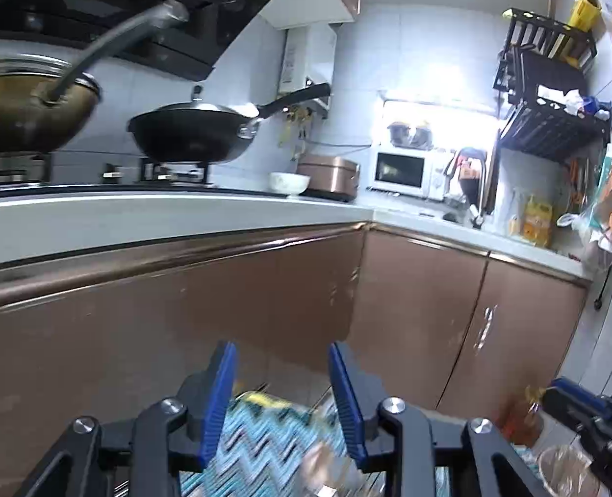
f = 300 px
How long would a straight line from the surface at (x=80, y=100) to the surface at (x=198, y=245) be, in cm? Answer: ~30.3 cm
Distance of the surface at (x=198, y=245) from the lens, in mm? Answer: ~347 mm
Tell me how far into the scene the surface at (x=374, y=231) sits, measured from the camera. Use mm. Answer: ~1085 mm
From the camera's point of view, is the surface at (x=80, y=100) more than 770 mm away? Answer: nope
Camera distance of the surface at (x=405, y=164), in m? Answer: ~1.503 m
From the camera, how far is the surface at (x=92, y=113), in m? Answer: ~0.388 m
